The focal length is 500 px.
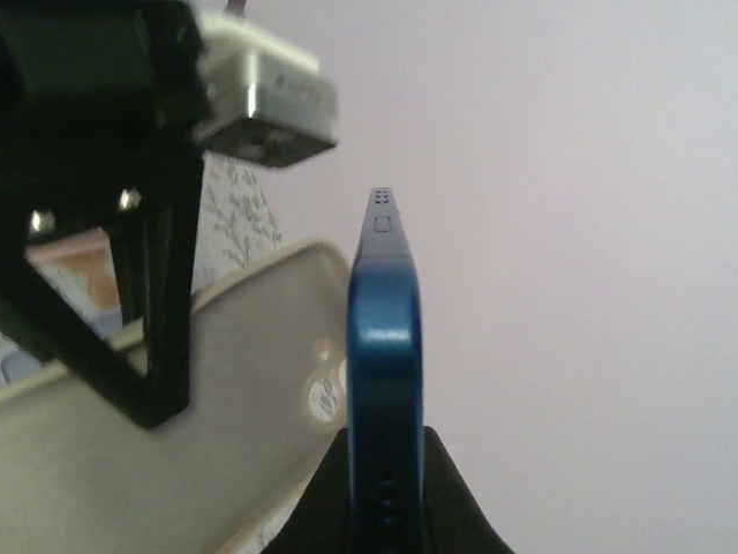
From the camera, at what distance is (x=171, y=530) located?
0.138 m

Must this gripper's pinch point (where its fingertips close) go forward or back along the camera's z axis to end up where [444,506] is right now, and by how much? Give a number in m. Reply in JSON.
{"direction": "back", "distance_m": 0.032}

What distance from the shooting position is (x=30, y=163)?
0.110 meters

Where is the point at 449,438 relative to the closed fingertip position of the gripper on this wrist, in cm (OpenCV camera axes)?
(9.4, 16.2, 50.5)

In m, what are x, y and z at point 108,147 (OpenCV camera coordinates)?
(-0.064, -0.032, 0.123)

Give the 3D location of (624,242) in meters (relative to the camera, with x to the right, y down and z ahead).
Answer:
(0.246, -0.033, 0.468)

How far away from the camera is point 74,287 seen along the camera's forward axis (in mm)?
390

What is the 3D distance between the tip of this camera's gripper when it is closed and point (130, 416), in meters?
0.080

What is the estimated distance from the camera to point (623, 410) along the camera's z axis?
0.503 meters

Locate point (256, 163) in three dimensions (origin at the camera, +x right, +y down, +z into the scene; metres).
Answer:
(-0.045, -0.045, 0.199)

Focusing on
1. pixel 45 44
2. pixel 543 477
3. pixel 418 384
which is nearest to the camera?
pixel 418 384

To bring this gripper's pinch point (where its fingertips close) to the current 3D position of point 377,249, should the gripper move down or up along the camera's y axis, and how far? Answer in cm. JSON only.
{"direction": "up", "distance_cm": 3.9}

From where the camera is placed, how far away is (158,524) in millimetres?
137

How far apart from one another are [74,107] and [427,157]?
1.500 ft

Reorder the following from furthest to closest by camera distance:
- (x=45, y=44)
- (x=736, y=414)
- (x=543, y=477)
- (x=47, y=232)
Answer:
(x=543, y=477) → (x=736, y=414) → (x=47, y=232) → (x=45, y=44)

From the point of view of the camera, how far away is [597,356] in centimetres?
50.2

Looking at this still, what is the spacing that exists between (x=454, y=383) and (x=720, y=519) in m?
0.297

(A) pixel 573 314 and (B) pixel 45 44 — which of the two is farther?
(A) pixel 573 314

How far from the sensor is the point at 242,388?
0.157m

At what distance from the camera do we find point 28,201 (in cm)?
11.1

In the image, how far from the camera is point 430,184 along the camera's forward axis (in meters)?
0.540

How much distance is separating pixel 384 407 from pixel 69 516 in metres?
0.108

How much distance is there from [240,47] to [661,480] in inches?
22.19

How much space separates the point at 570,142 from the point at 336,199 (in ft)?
0.874

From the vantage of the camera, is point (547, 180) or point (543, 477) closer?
point (547, 180)

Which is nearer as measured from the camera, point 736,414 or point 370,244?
point 370,244

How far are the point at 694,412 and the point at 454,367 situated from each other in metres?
0.244
